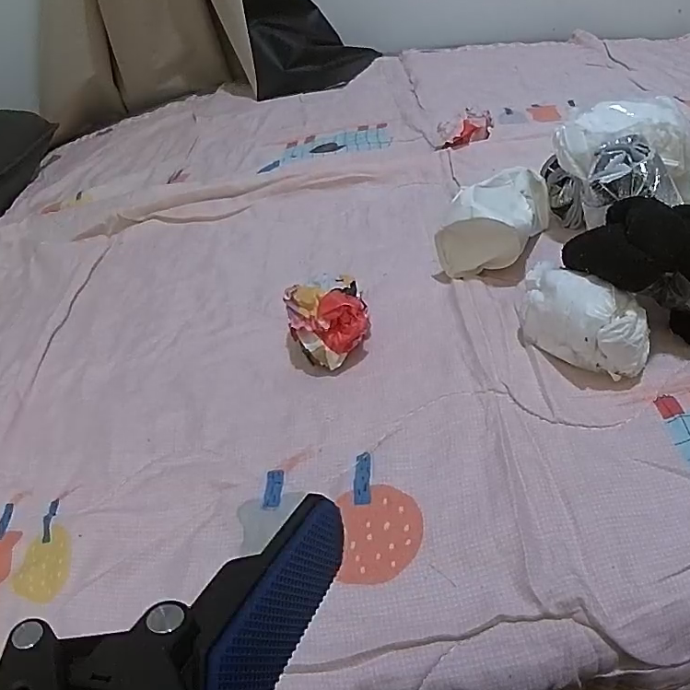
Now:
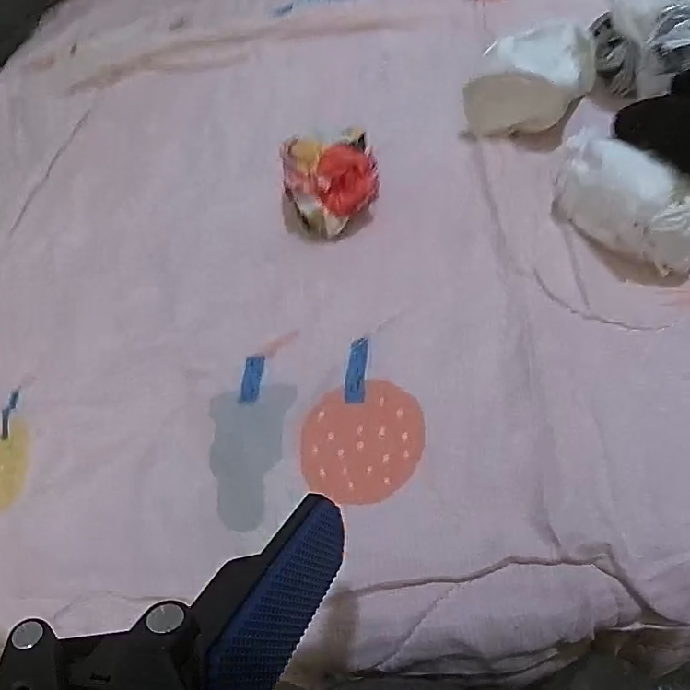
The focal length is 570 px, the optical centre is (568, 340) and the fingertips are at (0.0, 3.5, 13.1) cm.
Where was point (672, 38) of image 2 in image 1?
[607, 173]
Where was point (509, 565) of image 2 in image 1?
[500, 623]
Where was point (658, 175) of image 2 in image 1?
[601, 295]
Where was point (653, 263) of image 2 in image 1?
[606, 371]
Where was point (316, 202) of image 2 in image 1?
[318, 341]
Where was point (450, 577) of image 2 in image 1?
[451, 636]
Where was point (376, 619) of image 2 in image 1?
[389, 675]
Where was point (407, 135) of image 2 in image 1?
[390, 279]
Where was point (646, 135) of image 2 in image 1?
[588, 263]
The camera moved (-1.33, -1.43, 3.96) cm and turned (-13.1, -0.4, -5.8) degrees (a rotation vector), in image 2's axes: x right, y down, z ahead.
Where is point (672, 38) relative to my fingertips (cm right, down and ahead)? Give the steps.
Match in image 1: (607, 173)
Lens distortion: too large to triangulate
Estimated depth ≈ 23.8 cm
Right of the camera ≈ 4.9 cm
Down from the camera ≈ -14.3 cm
Offset = (right, down, depth) - fingertips = (4.9, -14.3, 23.8) - (0.0, 3.5, 13.1) = (4.9, -17.8, 10.7) cm
Would closing now pinch that exact spot? no
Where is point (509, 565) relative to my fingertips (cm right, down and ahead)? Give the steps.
Match in image 1: (500, 623)
Lens distortion: too large to triangulate
Estimated depth ≈ 16.4 cm
Right of the camera ≈ -1.8 cm
Down from the camera ≈ 6.9 cm
Offset = (right, down, depth) - fingertips = (-1.8, 6.9, 16.4) - (0.0, 3.5, 13.1) = (-1.8, 3.4, 3.3) cm
Would closing now pinch that exact spot? no
